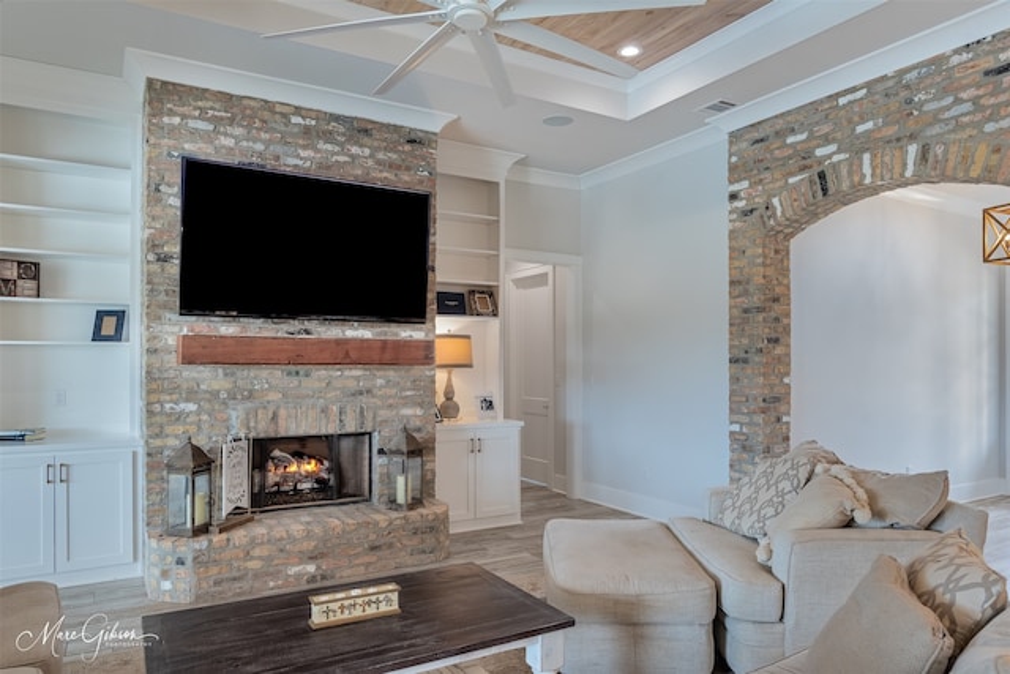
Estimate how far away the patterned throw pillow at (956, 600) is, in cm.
160.8
